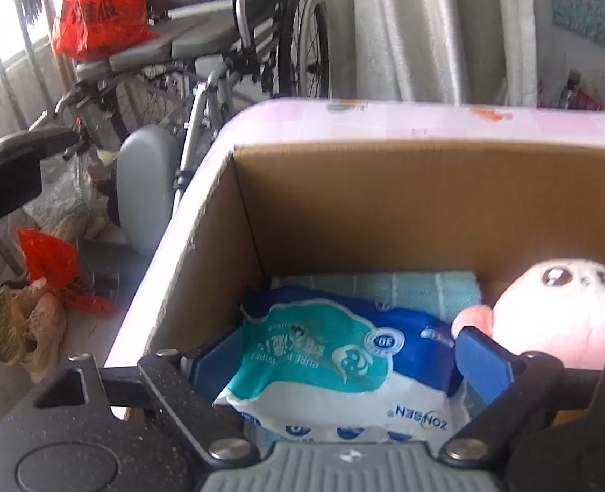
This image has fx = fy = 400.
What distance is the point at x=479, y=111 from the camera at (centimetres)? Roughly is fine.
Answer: 50
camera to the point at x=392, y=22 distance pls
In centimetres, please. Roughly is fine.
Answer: 68
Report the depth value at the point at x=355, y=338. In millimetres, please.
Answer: 210
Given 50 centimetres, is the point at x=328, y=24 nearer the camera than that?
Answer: No
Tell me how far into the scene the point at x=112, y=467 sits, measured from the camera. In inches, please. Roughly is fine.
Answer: 2
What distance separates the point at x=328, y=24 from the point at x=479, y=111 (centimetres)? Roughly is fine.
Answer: 72
